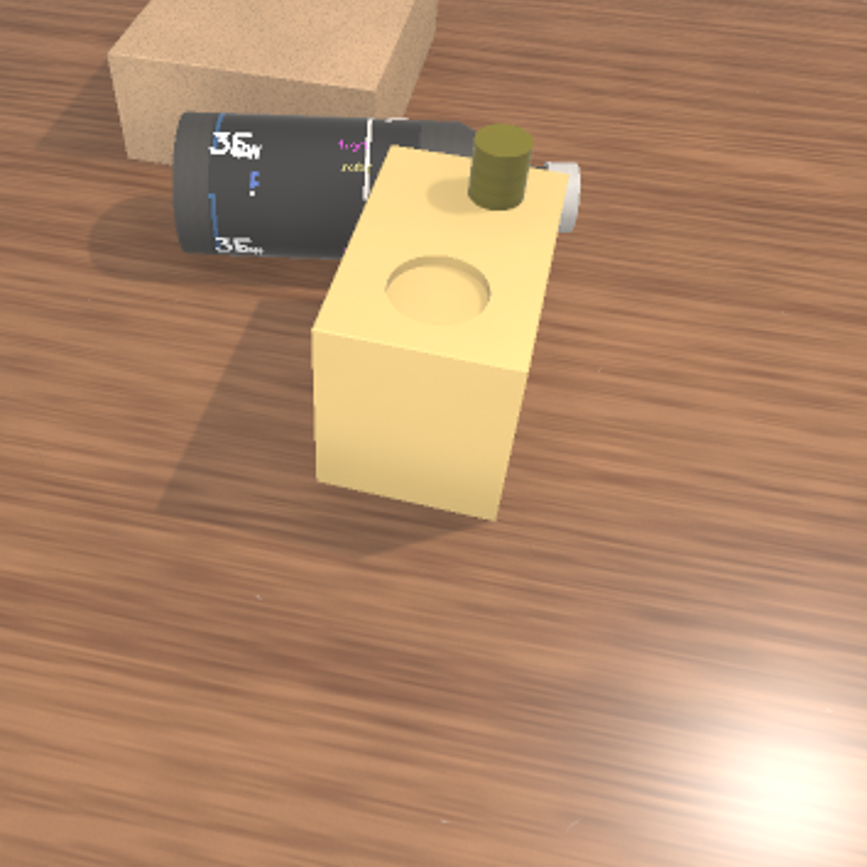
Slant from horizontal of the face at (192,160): 36°
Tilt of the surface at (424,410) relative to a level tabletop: 90°
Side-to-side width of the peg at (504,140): 2.0 centimetres
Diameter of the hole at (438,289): 3.4 centimetres
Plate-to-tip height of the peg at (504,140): 2.2 centimetres
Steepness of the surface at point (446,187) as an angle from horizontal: 0°
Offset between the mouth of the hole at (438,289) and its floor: 0.4 centimetres
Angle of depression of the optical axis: 50°
